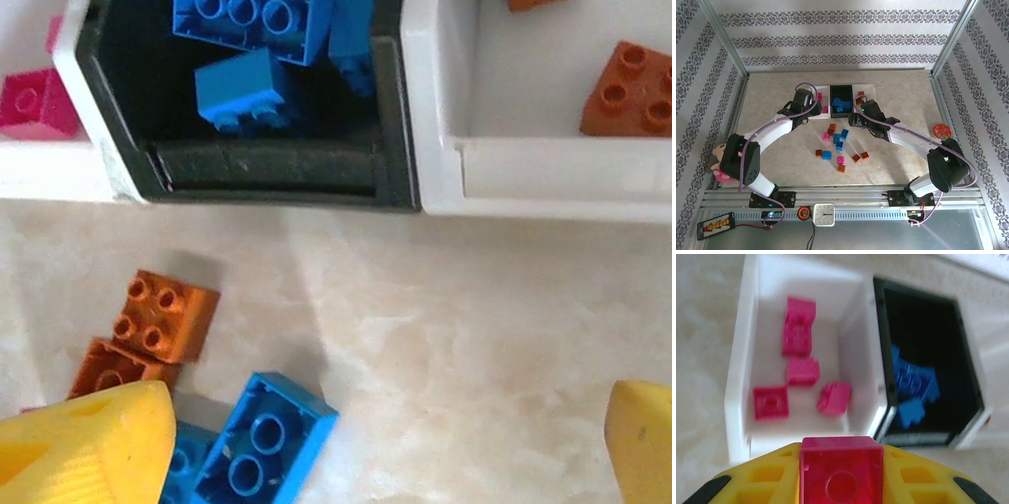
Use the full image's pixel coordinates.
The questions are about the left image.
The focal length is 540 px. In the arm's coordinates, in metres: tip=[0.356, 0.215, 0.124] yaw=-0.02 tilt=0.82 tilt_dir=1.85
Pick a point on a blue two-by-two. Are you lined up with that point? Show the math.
Blue two-by-two: pixel (262, 446)
Spot straight below the gripper: (479, 396)
Offset right in the picture ≈ -0.075 m
Offset up in the picture ≈ -0.016 m
Picture right, in the arm's axes = (cos(yaw), sin(yaw)) = (cos(-0.02), sin(-0.02)) = (1.000, -0.020)
Picture up, in the arm's axes = (-sin(yaw), cos(yaw)) = (0.020, 1.000)
Move = offset right × picture right + offset up × picture up = -0.075 × (1.000, -0.020) + (-0.016) × (0.020, 1.000) = (-0.075, -0.015) m
Goal = tip + move = (0.356, 0.215) + (-0.075, -0.015) = (0.281, 0.200) m
Length of the move = √((-0.075)² + (-0.015)²) = 0.076 m
Lined up (within 0.02 m)? 0.076 ≥ 0.02, so no
